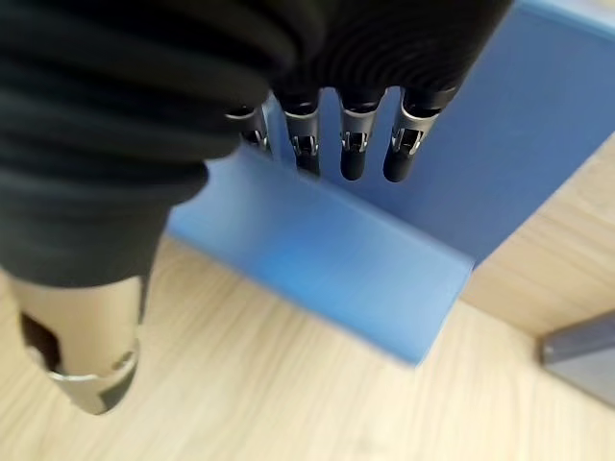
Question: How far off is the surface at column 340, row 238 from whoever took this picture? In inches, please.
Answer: Around 5.3 in.

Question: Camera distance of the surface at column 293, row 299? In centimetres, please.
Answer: Around 12.5 cm.

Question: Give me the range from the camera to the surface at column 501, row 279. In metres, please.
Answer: Around 0.310 m.

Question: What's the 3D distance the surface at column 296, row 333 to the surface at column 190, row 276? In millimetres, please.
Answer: Around 118 mm.

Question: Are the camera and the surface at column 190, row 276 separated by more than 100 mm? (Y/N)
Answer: Y.

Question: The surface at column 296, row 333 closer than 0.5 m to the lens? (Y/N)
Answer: Y.

